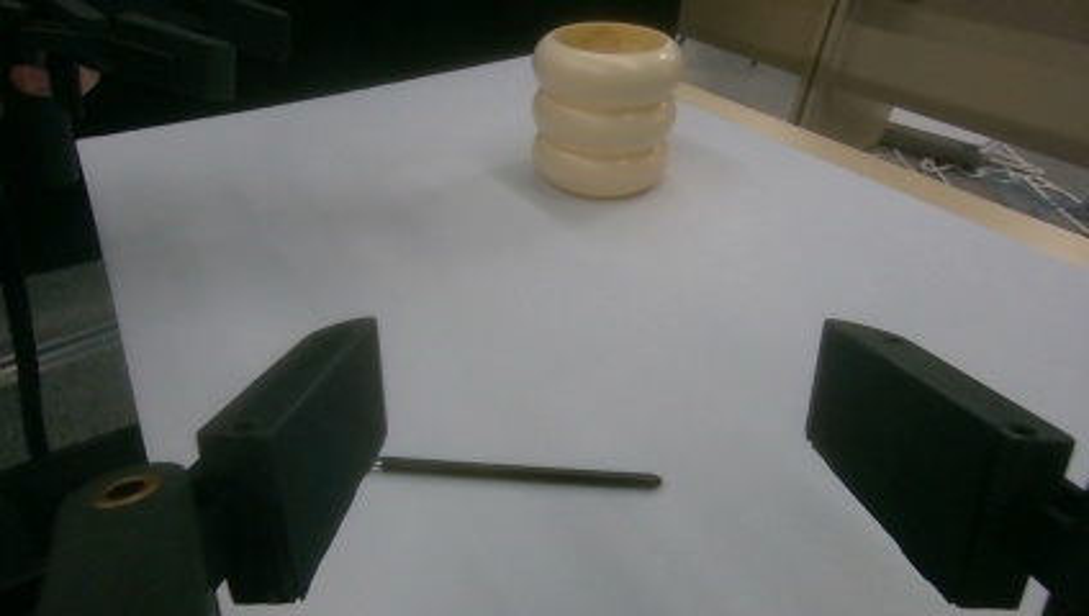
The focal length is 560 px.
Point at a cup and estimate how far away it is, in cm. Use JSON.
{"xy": [607, 109], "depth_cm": 35.5}
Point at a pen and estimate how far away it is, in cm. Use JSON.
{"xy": [514, 470], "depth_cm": 22.7}
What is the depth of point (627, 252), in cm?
35.2
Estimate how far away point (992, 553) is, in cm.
6.6
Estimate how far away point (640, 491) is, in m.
0.225
